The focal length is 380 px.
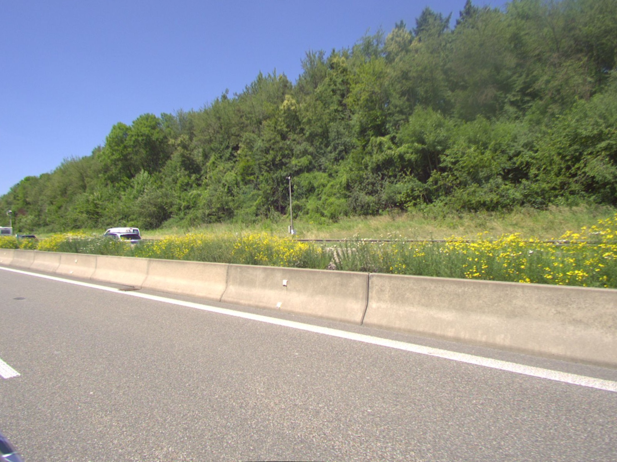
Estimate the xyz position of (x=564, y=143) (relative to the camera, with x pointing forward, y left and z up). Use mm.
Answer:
(28239, -17898, 5987)

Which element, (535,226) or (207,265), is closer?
(207,265)

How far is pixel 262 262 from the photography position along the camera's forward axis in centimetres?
858

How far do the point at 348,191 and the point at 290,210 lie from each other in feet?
24.5

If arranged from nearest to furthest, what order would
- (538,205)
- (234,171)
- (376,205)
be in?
(538,205), (376,205), (234,171)

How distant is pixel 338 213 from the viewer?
3787 cm

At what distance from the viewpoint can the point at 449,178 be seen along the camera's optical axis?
97.9 ft

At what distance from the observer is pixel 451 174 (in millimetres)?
32698

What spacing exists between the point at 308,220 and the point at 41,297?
103 ft

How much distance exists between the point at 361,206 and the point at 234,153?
37.7 metres

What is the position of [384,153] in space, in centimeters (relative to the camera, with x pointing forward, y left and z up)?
(3635, -699, 701)

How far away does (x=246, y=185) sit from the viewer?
5920 centimetres

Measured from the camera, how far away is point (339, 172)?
39.4 meters

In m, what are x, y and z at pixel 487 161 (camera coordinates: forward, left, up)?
(29.17, -13.10, 5.02)

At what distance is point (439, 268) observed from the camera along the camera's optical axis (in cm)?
653

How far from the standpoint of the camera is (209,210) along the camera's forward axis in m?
51.1

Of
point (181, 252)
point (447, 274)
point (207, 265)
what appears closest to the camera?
point (447, 274)

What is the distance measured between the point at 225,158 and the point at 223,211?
54.5 feet

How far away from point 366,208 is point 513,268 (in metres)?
29.9

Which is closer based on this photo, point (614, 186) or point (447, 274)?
point (447, 274)

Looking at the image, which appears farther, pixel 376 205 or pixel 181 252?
pixel 376 205

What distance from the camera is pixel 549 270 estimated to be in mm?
5578

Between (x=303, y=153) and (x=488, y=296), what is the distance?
42.4 meters
